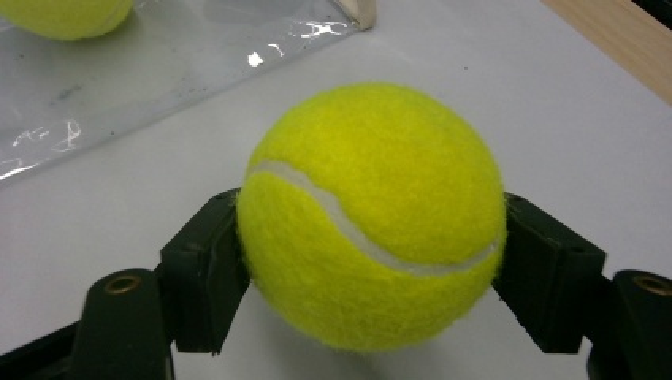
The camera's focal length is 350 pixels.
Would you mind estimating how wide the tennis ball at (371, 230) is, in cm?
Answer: approximately 5.5 cm
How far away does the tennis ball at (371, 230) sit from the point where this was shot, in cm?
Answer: approximately 6.1 cm
